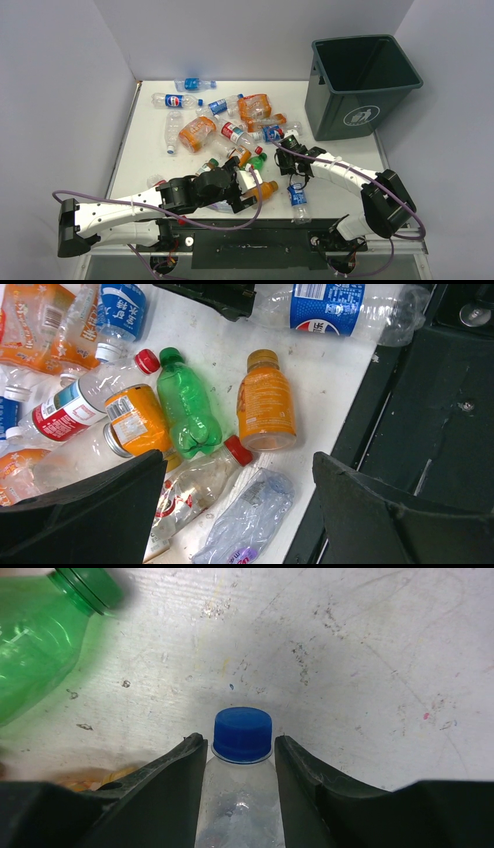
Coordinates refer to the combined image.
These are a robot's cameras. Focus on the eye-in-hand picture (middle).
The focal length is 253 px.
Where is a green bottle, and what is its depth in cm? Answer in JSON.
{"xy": [187, 406], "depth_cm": 29.9}
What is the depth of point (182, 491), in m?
0.293
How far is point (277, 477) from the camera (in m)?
0.303
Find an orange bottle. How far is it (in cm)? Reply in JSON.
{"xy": [266, 400], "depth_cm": 26.7}
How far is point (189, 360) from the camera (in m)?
0.372
